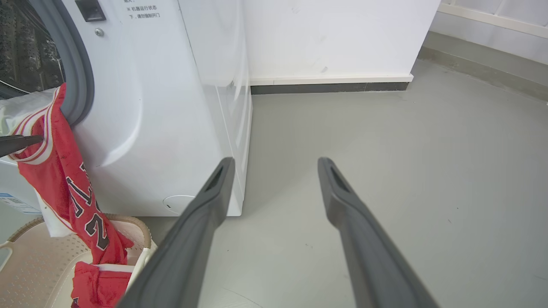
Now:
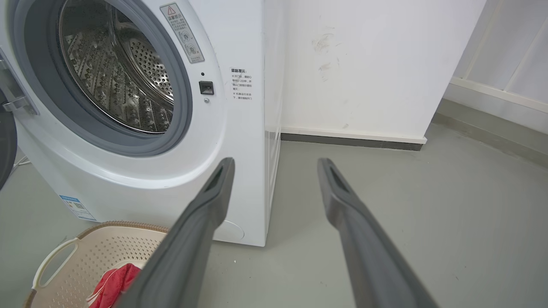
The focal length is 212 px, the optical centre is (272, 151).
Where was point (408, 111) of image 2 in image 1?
[393, 43]
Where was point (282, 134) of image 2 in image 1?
[252, 87]
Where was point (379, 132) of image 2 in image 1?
[361, 73]
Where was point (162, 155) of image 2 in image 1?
[78, 126]
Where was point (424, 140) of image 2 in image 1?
[410, 77]
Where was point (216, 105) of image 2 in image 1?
[115, 38]
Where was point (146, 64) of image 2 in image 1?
hidden
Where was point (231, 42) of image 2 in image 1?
out of view
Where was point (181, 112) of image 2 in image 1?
[71, 58]
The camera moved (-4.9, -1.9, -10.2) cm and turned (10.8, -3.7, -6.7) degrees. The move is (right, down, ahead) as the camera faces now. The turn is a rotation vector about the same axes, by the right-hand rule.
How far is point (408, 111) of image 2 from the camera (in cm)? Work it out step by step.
In image 1: (393, 43)
Lens distortion: small
Corrected for the turn = (393, 43) rotated by (-10.8, 3.7, 6.7) degrees = (412, 101)
Shift in y = 101 - 111 = -10 px
Pixels from centre = 101 - 151 = -50 px
Depth = (focal length * move down - pixels from centre * move ahead) / shift = (212 * (-1.9) - (-50) * (-10.2)) / (-10) = (-402.8 - 510) / (-10) = -912.8 / (-10) = 91.3 cm
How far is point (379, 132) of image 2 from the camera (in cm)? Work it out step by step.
In image 1: (361, 73)
Lens distortion: small
Corrected for the turn = (361, 73) rotated by (-10.8, 3.7, 6.7) degrees = (379, 126)
Shift in y = 126 - 132 = -6 px, too small to triangulate
Estimated depth ~ 98.1 cm
